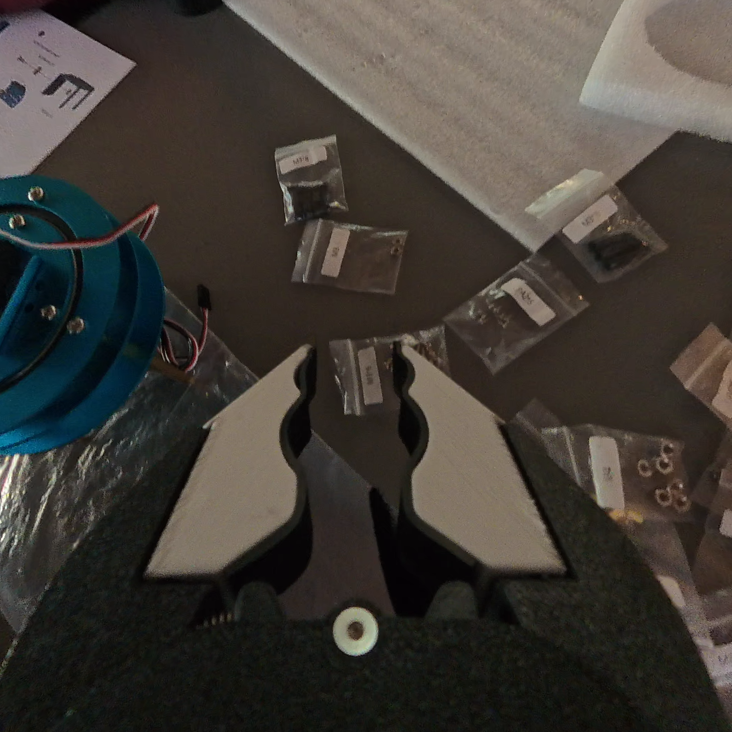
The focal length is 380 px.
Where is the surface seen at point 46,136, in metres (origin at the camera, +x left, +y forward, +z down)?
(0.237, 0.290, -0.167)

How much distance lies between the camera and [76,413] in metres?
0.151

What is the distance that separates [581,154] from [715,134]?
6.3 cm

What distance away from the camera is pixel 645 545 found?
15.4 centimetres

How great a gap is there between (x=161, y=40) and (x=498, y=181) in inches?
11.19

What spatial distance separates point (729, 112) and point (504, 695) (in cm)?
27.8

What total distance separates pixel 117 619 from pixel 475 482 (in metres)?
0.065

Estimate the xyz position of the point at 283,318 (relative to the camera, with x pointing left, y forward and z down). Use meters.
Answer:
(0.047, 0.218, -0.025)

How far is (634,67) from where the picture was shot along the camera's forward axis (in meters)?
0.213

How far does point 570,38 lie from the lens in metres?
0.246

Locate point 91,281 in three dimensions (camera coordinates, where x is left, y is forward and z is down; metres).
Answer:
(0.107, 0.149, -0.032)

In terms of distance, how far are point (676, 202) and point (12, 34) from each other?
507mm

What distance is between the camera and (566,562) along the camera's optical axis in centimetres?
6.2

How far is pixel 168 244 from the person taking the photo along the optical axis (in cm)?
24.5

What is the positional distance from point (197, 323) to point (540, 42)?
10.60 inches

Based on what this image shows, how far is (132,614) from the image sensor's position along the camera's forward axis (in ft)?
0.177

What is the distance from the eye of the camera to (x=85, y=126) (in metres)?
0.288

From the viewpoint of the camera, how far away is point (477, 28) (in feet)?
0.850
